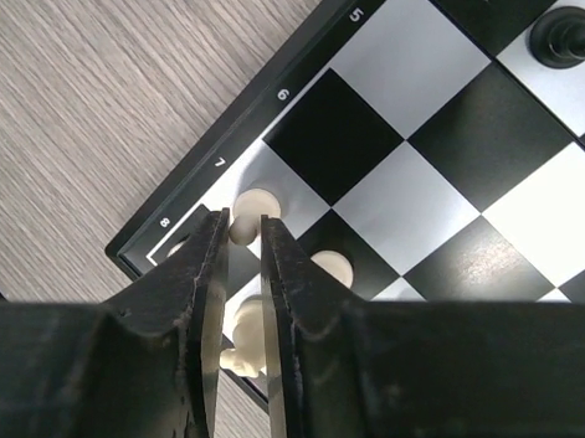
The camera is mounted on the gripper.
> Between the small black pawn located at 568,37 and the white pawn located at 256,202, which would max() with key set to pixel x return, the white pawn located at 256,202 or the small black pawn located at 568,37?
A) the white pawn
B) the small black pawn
B) the small black pawn
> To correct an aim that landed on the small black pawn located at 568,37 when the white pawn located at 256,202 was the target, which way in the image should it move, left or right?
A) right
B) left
B) left
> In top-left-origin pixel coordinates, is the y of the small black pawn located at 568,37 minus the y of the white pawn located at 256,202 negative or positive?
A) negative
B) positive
A) negative
